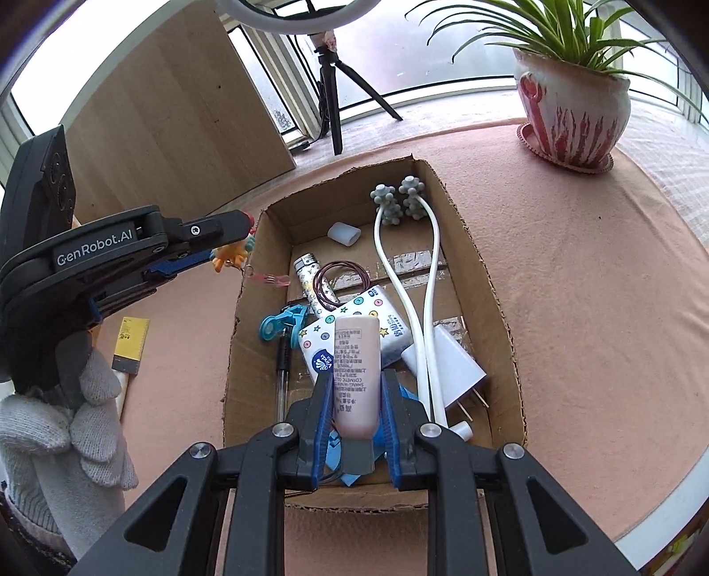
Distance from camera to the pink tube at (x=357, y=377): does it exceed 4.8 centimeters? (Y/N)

Y

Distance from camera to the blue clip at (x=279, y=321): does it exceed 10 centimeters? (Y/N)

Y

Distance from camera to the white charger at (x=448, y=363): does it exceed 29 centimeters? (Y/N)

N

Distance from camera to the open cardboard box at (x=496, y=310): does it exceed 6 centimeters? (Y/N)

Y

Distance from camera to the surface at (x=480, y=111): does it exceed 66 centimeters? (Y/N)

N

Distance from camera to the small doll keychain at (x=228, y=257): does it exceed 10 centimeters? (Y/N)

Y

